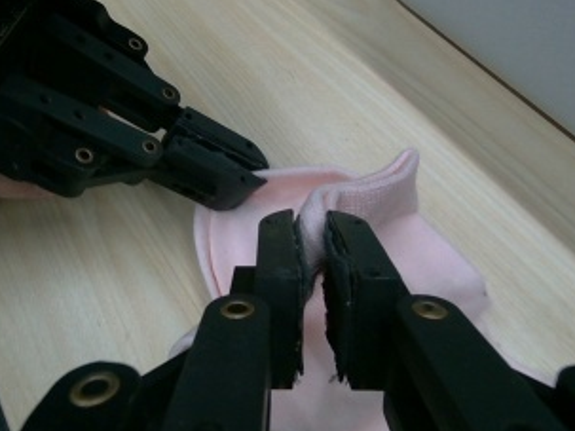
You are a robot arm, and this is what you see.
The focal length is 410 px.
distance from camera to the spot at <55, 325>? The camera is 6.3 inches from the spot at <55, 325>.
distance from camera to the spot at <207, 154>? The camera is 5.9 inches from the spot at <207, 154>.
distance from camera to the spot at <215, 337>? The camera is 2.4 inches from the spot at <215, 337>.
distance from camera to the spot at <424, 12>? The camera is 8.5 inches from the spot at <424, 12>.
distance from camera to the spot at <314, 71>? The camera is 8.3 inches from the spot at <314, 71>.
